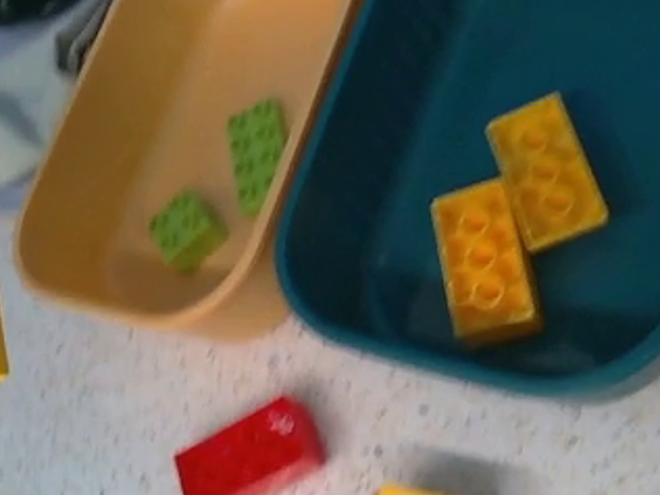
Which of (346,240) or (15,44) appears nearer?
(346,240)

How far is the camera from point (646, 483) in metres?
0.300

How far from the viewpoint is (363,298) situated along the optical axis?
1.237ft

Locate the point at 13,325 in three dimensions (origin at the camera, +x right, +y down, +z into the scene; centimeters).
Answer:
(-19.6, 4.8, 49.6)

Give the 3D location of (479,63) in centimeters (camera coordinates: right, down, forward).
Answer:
(7.3, -9.0, 40.5)

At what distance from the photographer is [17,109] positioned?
1.795 feet

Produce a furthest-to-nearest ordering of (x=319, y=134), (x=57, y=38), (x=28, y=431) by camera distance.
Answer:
(x=57, y=38) > (x=28, y=431) > (x=319, y=134)

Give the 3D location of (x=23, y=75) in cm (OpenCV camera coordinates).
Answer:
(-21.5, -12.0, 56.2)

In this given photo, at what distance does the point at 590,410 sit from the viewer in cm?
31.9

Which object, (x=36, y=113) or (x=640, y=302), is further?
(x=36, y=113)

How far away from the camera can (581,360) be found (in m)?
0.324

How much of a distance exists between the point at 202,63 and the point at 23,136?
0.131 metres

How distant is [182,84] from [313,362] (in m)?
0.208

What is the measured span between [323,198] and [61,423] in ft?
0.684

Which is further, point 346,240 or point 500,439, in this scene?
point 346,240

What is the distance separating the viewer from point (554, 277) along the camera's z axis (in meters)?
0.344

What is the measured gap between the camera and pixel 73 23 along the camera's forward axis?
0.530 meters

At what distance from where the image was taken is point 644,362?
0.252 metres

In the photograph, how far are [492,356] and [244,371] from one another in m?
0.126

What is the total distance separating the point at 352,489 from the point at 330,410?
0.124ft

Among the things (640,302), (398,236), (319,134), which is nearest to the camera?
(640,302)

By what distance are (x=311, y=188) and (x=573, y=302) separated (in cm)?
11.8

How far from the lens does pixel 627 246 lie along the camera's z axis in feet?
1.098
